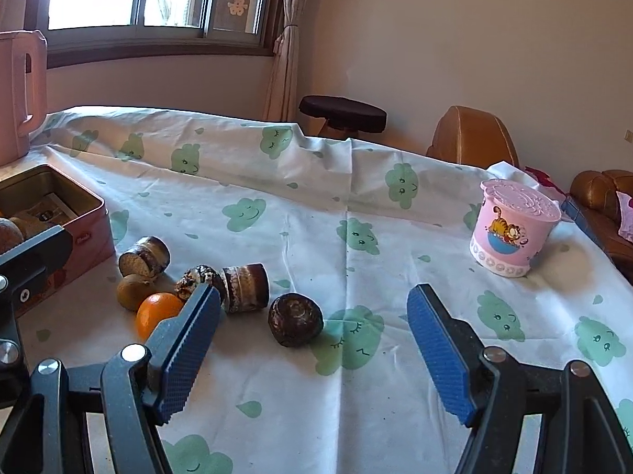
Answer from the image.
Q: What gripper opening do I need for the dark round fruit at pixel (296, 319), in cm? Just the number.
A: 4
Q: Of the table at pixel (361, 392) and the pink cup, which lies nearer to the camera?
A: table
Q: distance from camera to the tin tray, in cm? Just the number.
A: 21
